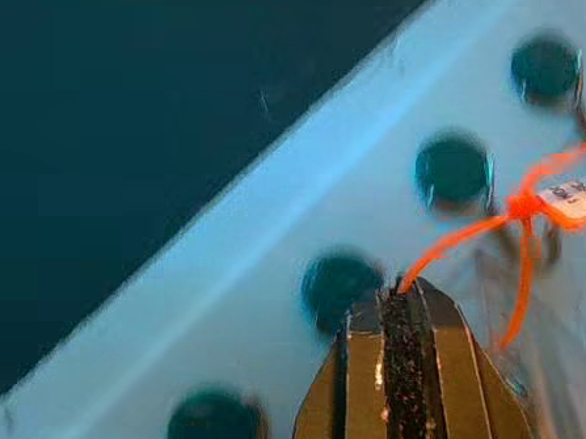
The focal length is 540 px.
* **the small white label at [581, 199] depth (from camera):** 92 mm
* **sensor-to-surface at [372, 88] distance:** 139 mm
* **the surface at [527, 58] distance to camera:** 143 mm
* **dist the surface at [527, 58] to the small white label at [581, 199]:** 67 mm
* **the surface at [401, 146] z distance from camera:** 136 mm
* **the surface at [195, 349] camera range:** 121 mm
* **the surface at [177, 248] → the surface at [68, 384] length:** 37 mm
